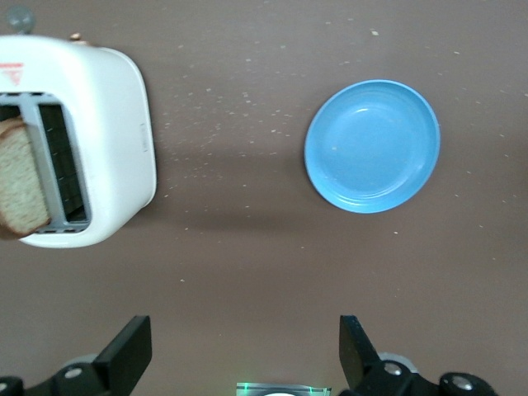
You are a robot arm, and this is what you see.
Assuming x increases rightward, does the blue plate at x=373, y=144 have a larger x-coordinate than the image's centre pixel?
Yes
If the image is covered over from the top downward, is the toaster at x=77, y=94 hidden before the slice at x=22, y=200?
Yes
